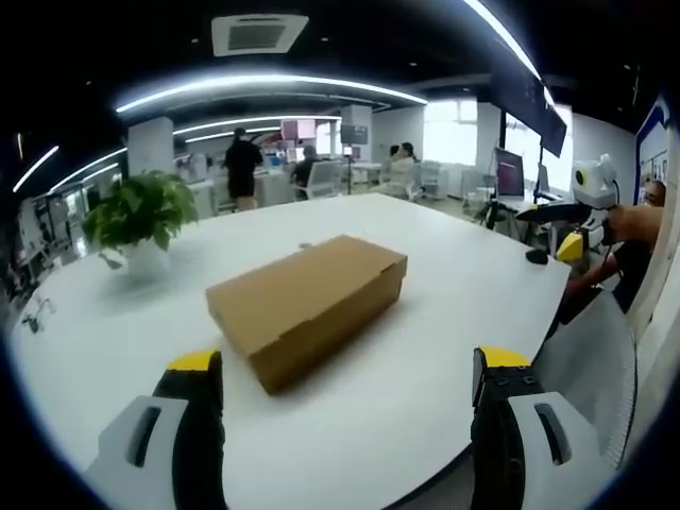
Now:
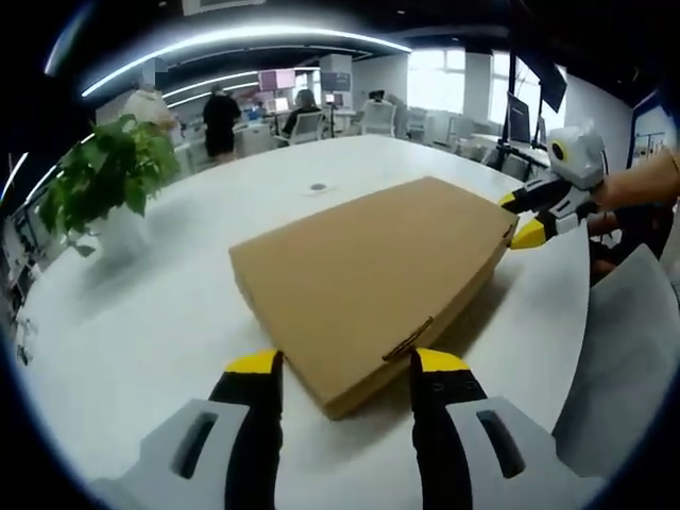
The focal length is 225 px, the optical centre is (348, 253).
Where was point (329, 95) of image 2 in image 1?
[348, 147]
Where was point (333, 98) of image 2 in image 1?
[350, 150]
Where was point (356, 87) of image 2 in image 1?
[374, 139]
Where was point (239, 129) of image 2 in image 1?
[260, 174]
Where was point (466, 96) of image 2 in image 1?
[479, 147]
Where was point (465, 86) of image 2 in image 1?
[478, 137]
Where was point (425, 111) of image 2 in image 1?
[439, 164]
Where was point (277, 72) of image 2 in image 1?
[299, 122]
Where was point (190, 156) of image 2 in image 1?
[213, 195]
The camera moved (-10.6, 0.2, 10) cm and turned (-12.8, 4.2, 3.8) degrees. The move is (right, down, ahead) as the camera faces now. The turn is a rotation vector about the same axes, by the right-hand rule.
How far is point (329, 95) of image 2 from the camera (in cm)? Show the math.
Same point in image 1: (348, 147)
Lens distortion: too large to triangulate
Depth ~ 312.9 cm
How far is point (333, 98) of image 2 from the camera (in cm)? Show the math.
Same point in image 1: (350, 150)
Lens distortion: too large to triangulate
Depth ~ 318.8 cm
